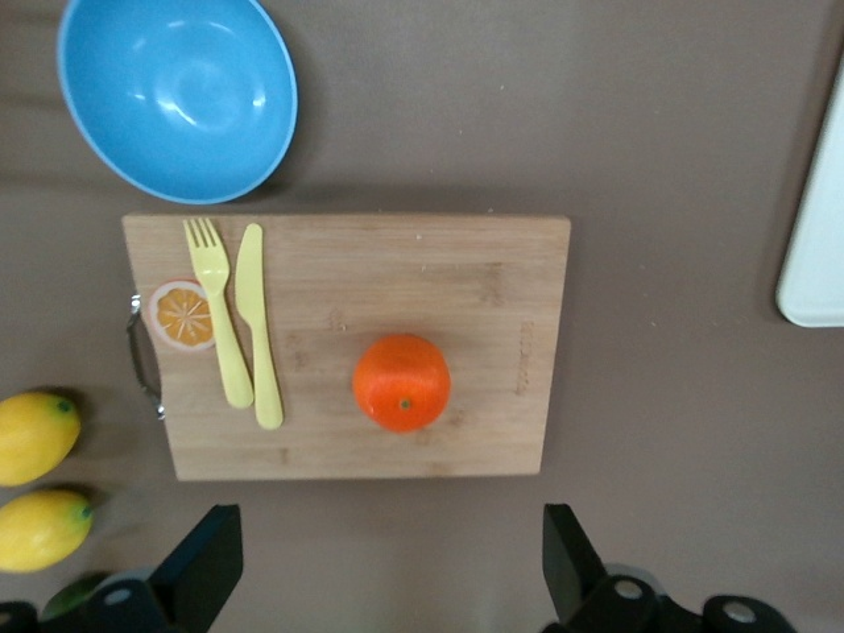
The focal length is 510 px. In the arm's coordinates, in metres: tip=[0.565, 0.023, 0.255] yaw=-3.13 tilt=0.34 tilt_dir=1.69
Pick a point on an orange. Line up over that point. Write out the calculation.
Orange: pixel (402, 379)
Spot straight below the gripper: (397, 269)
Offset right in the picture ~ 0.000 m
Offset up in the picture ~ -0.065 m
Picture right, in the arm's axes = (cos(yaw), sin(yaw)) = (cos(-3.13), sin(-3.13)) = (-1.000, -0.012)
Picture up, in the arm's axes = (-sin(yaw), cos(yaw)) = (0.012, -1.000)
Move = offset right * picture right + offset up * picture up = 0.000 * (-1.000, -0.012) + (-0.065) * (0.012, -1.000) = (-0.001, 0.065) m
Goal = tip + move = (0.565, 0.023) + (-0.001, 0.065) = (0.564, 0.088) m
Length of the move = sqrt((-0.001)**2 + 0.065**2) = 0.065 m
Lined up before the move (within 0.02 m)? 0.065 >= 0.02, so no
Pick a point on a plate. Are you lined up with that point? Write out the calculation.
Plate: pixel (180, 86)
Spot straight below the gripper: (397, 269)
Offset right in the picture ~ -0.137 m
Offset up in the picture ~ 0.133 m
Picture right, in the arm's axes = (cos(yaw), sin(yaw)) = (cos(-3.13), sin(-3.13)) = (-1.000, -0.012)
Picture up, in the arm's axes = (-sin(yaw), cos(yaw)) = (0.012, -1.000)
Move = offset right * picture right + offset up * picture up = -0.137 * (-1.000, -0.012) + 0.133 * (0.012, -1.000) = (0.139, -0.131) m
Goal = tip + move = (0.565, 0.023) + (0.139, -0.131) = (0.704, -0.108) m
Length of the move = sqrt(0.139**2 + (-0.131)**2) = 0.191 m
Lined up (within 0.02 m)? 0.191 >= 0.02, so no
